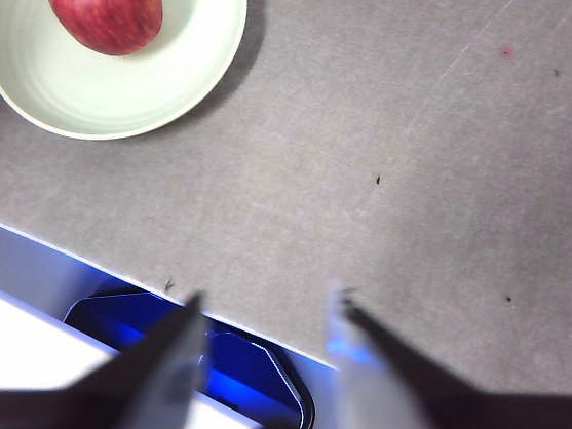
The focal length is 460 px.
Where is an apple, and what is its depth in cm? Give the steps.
Pixel: (109, 7)
Edge pixels: (54, 12), (161, 12)
Apparent size = 161 - 54 = 107 px
Physical size ≈ 6.9 cm
Depth = focal length * physical size / apparent size = 460 * 6.9 / 107 = 29.7 cm
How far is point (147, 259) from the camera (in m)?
0.326
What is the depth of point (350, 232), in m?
0.320
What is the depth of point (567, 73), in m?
0.333
